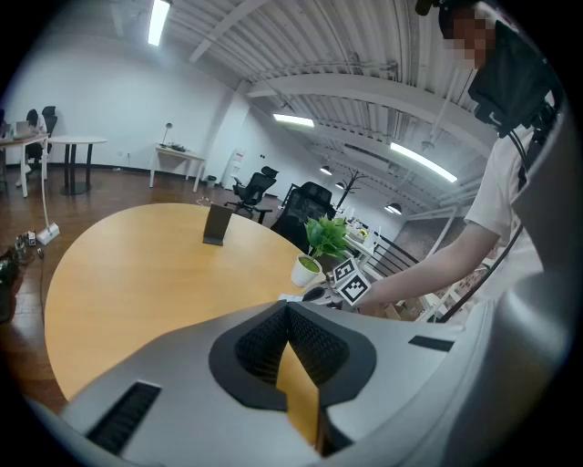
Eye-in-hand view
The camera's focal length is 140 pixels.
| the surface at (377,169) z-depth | 403 cm |
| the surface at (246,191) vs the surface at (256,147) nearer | the surface at (246,191) |
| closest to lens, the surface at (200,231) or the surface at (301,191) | the surface at (200,231) |
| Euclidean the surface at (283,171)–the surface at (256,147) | 173 cm |
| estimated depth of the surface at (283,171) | 561 cm |
